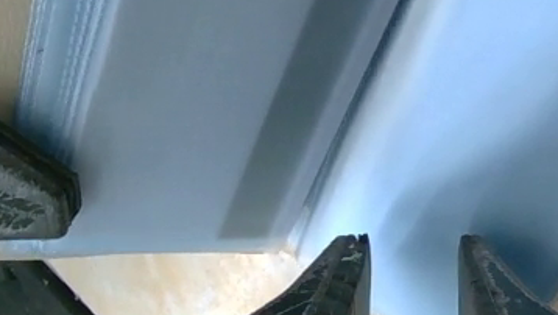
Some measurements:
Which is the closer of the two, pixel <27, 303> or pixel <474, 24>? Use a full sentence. Of pixel <474, 24> and pixel <27, 303>, the one nearer the lens is pixel <474, 24>.
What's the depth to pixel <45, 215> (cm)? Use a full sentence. Seen from the camera, pixel <45, 215> lies at a depth of 13.3 centimetres.
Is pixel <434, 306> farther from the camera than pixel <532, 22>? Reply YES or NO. YES
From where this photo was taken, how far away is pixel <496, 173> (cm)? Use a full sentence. The depth of pixel <496, 173> is 13.9 centimetres.
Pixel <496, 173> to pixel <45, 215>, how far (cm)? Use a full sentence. Going straight from pixel <496, 173> to pixel <45, 215> covers 8.7 centimetres.
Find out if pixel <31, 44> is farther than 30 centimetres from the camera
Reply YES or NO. NO
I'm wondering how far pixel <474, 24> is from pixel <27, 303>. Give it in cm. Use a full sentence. The straight-line distance between pixel <27, 303> and pixel <474, 24> is 20.3 centimetres.
